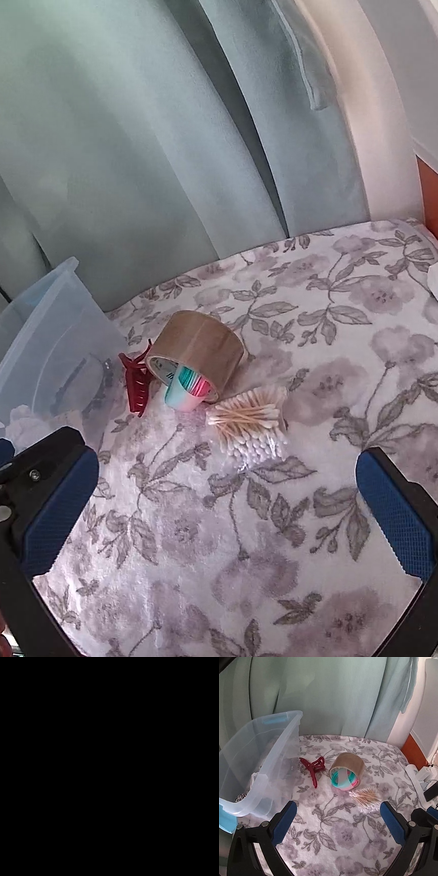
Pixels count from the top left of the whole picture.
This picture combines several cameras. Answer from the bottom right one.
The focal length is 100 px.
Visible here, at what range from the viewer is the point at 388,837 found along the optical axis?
17.5 cm

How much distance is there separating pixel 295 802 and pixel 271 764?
6.36 inches

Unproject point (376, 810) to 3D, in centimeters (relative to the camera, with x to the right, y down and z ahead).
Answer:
(11.4, 10.7, 21.6)

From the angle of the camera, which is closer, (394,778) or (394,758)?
(394,778)

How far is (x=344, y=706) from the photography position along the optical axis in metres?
0.335

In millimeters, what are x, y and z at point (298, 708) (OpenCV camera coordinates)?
(-114, -217, 332)

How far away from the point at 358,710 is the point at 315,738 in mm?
220

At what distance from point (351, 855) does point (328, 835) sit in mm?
70

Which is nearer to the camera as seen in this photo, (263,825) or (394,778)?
(263,825)

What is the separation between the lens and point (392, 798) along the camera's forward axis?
252 millimetres

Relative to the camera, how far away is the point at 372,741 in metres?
0.450

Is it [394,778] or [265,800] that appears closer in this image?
[265,800]

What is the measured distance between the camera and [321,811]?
0.234 m

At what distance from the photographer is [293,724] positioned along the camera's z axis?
0.199 m

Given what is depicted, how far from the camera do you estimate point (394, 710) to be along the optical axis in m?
0.317

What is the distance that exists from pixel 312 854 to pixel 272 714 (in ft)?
1.321

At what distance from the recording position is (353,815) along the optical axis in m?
0.226
